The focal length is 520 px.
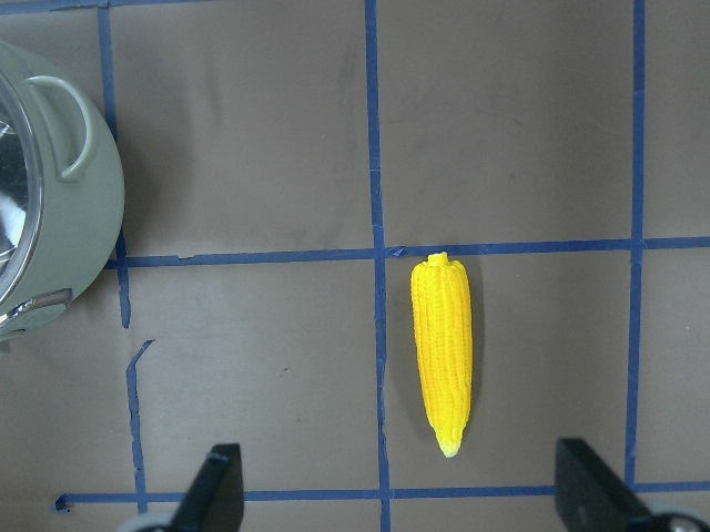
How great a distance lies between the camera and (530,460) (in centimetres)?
48.4

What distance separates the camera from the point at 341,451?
0.489 m

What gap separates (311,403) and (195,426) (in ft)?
0.370

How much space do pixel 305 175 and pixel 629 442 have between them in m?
0.388

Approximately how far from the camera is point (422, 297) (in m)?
0.433

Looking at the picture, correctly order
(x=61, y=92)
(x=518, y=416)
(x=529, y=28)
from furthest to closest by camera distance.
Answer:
(x=518, y=416)
(x=529, y=28)
(x=61, y=92)

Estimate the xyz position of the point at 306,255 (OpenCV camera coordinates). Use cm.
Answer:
(-4.5, -1.1, 46.9)

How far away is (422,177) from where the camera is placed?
457mm

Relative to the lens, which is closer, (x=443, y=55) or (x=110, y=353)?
(x=443, y=55)

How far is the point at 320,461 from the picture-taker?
1.610 ft

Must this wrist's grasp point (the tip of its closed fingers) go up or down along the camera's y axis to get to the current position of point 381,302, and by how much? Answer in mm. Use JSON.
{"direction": "up", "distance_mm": 26}

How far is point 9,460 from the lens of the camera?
1.639 ft

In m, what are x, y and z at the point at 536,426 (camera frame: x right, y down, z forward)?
(0.168, 0.148, 0.480)

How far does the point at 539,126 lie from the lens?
1.471ft

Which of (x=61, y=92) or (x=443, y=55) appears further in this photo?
(x=443, y=55)

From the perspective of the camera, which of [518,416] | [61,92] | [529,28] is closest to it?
[61,92]

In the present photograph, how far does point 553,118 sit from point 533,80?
0.121 feet

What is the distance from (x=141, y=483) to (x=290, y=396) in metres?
0.172

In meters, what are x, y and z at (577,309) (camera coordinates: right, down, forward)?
(0.200, 0.038, 0.466)

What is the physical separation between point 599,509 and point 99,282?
466 millimetres

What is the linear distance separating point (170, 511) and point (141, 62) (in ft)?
1.386

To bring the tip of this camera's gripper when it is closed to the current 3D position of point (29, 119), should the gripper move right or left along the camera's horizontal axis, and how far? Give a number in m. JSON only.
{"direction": "left", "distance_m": 0.225}

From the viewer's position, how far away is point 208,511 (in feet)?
0.374

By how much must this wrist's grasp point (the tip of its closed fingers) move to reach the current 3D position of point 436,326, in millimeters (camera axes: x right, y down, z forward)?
(55, -8, 271)

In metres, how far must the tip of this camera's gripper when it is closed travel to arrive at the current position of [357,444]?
0.346

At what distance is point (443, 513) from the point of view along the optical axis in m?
0.493

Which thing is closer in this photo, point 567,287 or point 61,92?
point 61,92
